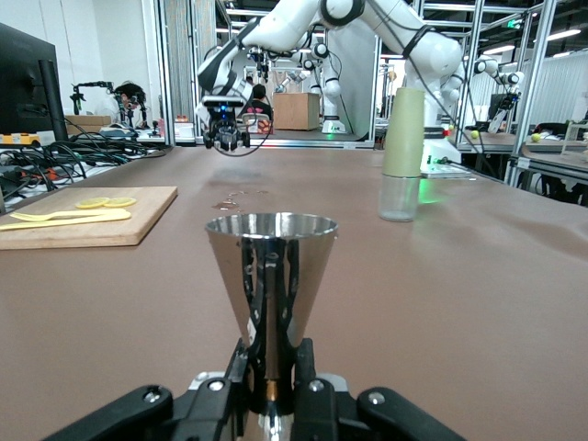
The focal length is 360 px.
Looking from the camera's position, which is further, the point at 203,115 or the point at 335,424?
the point at 203,115

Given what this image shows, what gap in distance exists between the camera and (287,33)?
961 millimetres

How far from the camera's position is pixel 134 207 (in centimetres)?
64.7

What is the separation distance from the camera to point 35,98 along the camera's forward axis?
1204 mm

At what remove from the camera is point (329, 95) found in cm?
299.5

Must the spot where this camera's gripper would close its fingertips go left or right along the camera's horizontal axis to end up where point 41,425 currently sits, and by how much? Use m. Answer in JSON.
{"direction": "left", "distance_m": 0.151}

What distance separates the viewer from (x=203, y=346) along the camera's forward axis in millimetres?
303

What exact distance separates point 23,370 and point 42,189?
29.66 inches

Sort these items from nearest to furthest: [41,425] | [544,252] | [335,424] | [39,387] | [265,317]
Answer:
[335,424], [265,317], [41,425], [39,387], [544,252]

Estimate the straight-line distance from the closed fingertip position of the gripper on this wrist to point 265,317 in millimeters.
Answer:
53

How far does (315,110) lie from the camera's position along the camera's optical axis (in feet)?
11.475

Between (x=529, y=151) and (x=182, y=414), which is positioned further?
(x=529, y=151)

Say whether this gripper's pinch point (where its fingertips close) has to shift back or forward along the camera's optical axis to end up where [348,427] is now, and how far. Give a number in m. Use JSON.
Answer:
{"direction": "back", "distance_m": 0.058}

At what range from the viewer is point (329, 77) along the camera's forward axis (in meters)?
2.964

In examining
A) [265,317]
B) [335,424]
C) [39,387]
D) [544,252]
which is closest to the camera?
[335,424]

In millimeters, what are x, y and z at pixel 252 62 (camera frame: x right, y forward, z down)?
(-139, 1096, -500)

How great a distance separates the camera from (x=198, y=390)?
0.116 m

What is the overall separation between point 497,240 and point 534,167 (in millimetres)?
1512

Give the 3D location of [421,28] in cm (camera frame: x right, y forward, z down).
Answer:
(34.0, 96.6, -53.8)

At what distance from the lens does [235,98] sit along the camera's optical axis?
38.64 inches

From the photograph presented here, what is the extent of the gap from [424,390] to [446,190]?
0.763 m

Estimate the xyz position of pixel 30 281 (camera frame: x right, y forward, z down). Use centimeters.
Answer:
(-30.7, 40.7, 6.6)

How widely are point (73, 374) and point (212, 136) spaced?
81.4 centimetres

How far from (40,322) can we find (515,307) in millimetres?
472

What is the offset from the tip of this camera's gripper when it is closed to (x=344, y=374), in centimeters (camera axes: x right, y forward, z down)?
(4.7, 11.0, 5.4)

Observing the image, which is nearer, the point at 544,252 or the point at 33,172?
the point at 544,252

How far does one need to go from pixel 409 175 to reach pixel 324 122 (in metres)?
2.591
